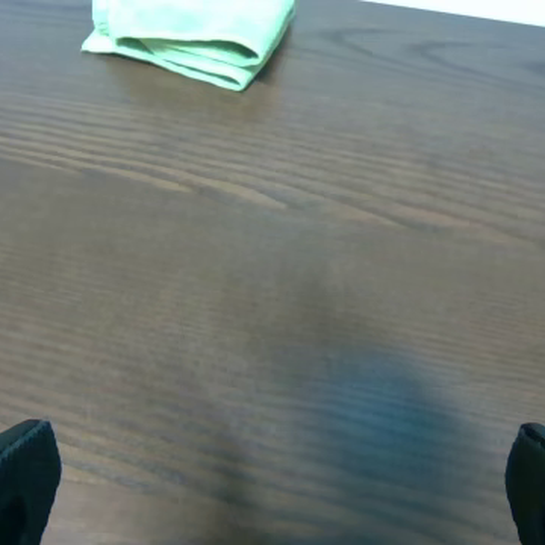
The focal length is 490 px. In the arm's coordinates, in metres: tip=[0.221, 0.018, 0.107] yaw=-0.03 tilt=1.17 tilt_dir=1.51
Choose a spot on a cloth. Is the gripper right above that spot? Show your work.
Cloth: at (206, 38)
Spot straight below the gripper: below the image
Gap right in the image ~ -0.053 m
Gap up in the image ~ 0.351 m
Image right, in the arm's axes = (cos(yaw), sin(yaw)) = (cos(-0.03), sin(-0.03)) = (1.000, -0.030)
Image up, in the arm's axes = (-sin(yaw), cos(yaw)) = (0.030, 1.000)
Move = gap right * image right + gap up * image up = -0.053 * (1.000, -0.030) + 0.351 * (0.030, 1.000) = (-0.042, 0.353) m
New position = tip + move = (0.221, 0.018) + (-0.042, 0.353) = (0.179, 0.371) m
Length of the move = sqrt((-0.042)**2 + 0.353**2) = 0.355 m
Lined up (within 0.02 m)? 0.355 >= 0.02, so no
